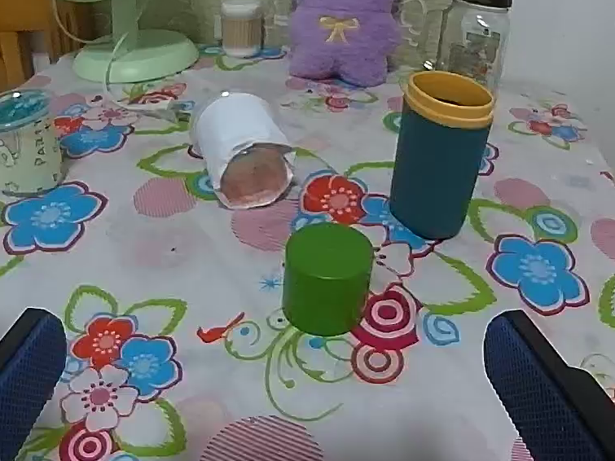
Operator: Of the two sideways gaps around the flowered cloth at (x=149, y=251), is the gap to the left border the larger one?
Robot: No
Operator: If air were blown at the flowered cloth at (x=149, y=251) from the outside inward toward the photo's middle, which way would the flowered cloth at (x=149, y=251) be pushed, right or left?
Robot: Right
